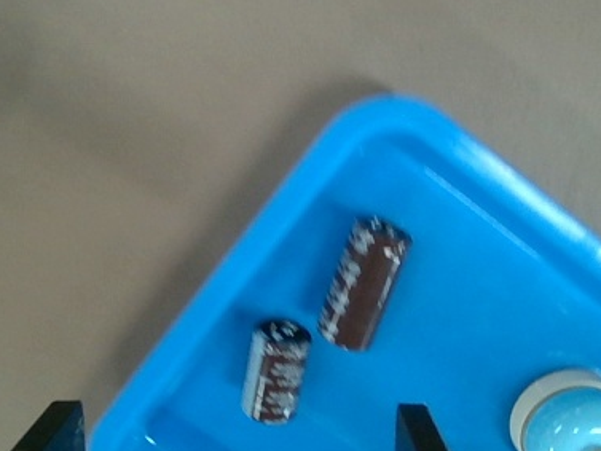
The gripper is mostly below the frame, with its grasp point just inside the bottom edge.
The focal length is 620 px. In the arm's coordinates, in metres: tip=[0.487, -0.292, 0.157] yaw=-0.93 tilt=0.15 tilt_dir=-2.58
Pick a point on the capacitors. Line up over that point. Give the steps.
Capacitors: at (279, 372)
Going straight down, the gripper lands at: (258, 278)
Error right in the picture: about 0.008 m
Error up in the picture: about -0.052 m
Picture right, in the arm's axes = (cos(yaw), sin(yaw)) = (cos(-0.93), sin(-0.93)) = (0.598, -0.802)
Picture up, in the arm's axes = (-sin(yaw), cos(yaw)) = (0.802, 0.598)
Move = error right * picture right + error up * picture up = 0.008 * (0.598, -0.802) + (-0.052) * (0.802, 0.598) = (-0.037, -0.038) m
Goal = tip + move = (0.487, -0.292) + (-0.037, -0.038) = (0.450, -0.330) m
Length of the move = sqrt((-0.037)^2 + (-0.038)^2) = 0.053 m
Lined up already (within 0.02 m)? 0.053 >= 0.02, so no
